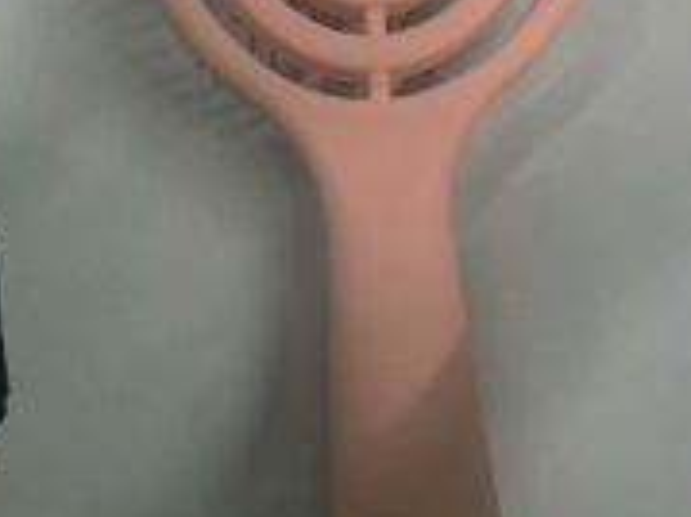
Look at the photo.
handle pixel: 411,403
